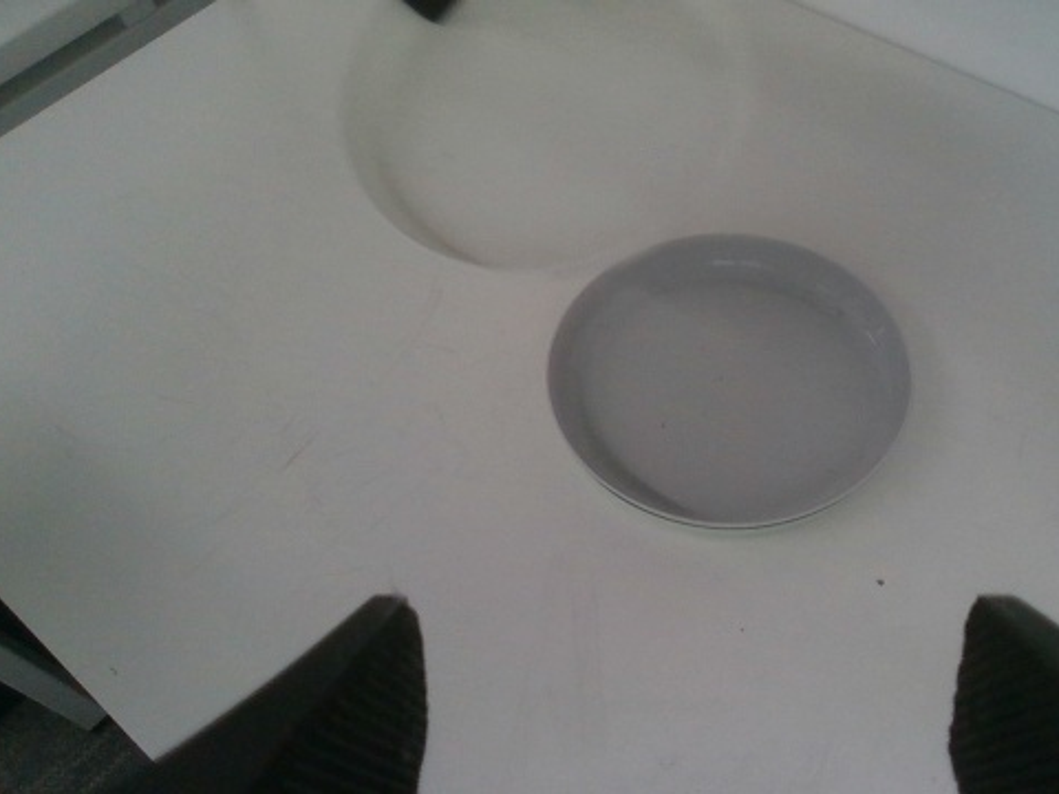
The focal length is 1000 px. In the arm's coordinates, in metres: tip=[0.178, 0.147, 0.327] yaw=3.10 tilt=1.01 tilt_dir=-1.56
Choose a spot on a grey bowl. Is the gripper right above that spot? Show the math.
Grey bowl: at (731, 378)
Where the gripper would land: below the image
Error right in the image ≈ 0.015 m
Error up in the image ≈ 0.277 m
Image right, in the arm's axes = (cos(yaw), sin(yaw)) = (cos(3.10), sin(3.10)) = (-0.999, 0.042)
Image up, in the arm's axes = (-sin(yaw), cos(yaw)) = (-0.042, -0.999)
Move = error right × image right + error up × image up = 0.015 × (-0.999, 0.042) + 0.277 × (-0.042, -0.999) = (-0.027, -0.276) m
Target = tip + move = (0.178, 0.147) + (-0.027, -0.276) = (0.151, -0.129) m
Length of the move = √((-0.027)² + (-0.276)²) = 0.277 m
Lined up (within 0.02 m)? 0.277 ≥ 0.02, so no
